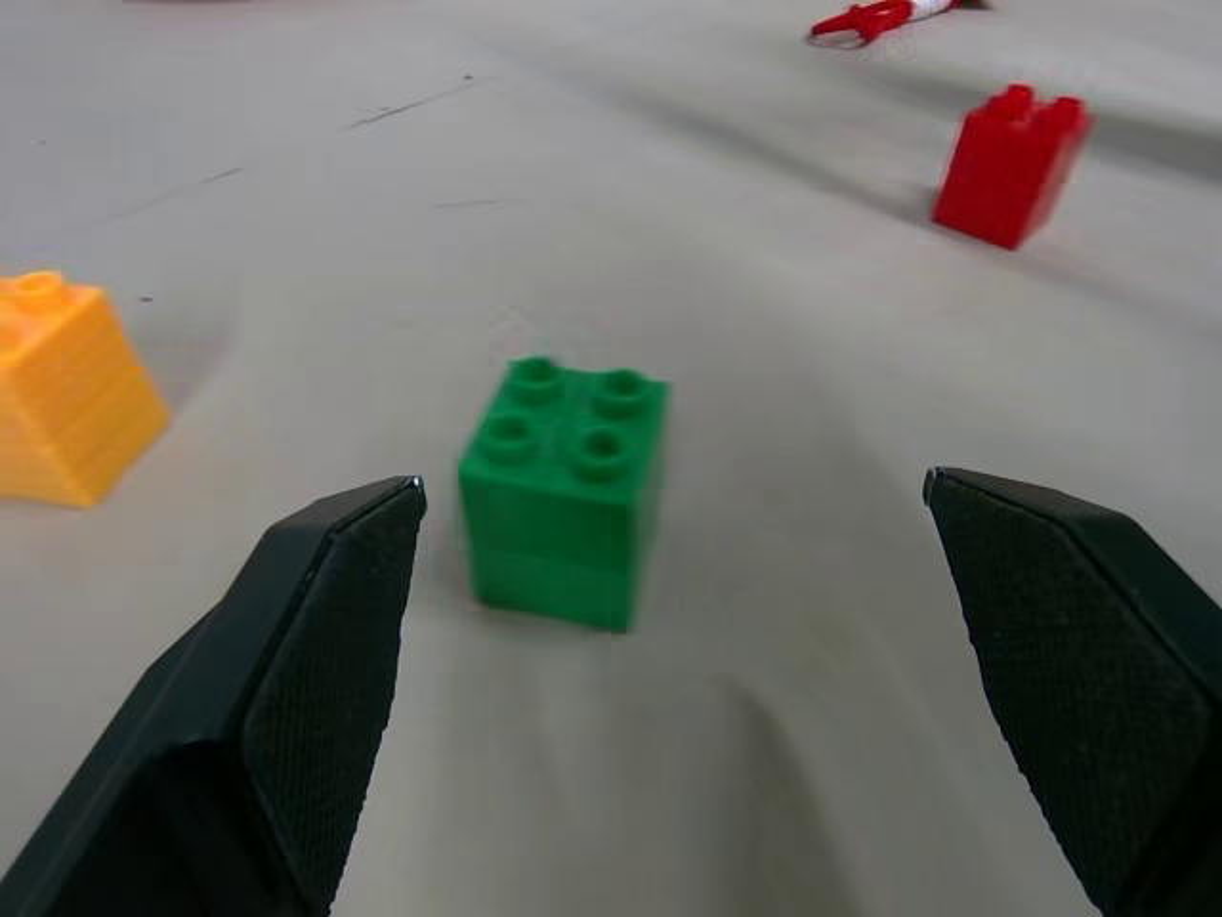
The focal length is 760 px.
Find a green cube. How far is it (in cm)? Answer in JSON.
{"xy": [562, 463], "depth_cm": 12.3}
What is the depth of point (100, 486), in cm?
16.2
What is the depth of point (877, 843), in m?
0.108
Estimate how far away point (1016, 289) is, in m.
0.228
